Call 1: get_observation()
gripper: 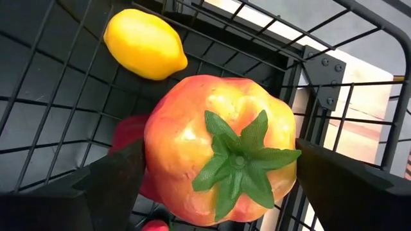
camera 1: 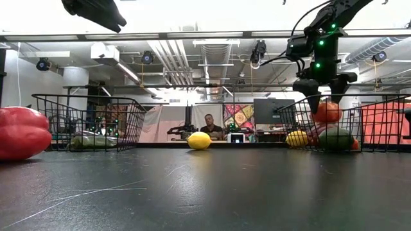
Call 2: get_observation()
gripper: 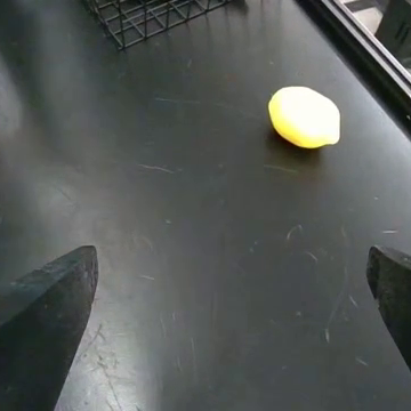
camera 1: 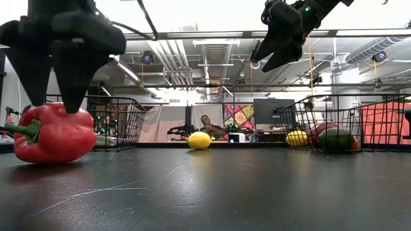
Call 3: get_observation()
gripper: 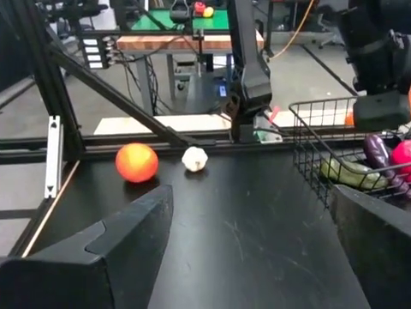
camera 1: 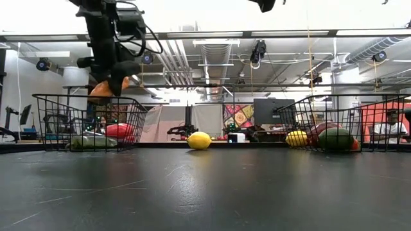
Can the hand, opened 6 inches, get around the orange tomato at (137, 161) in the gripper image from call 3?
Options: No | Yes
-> Yes
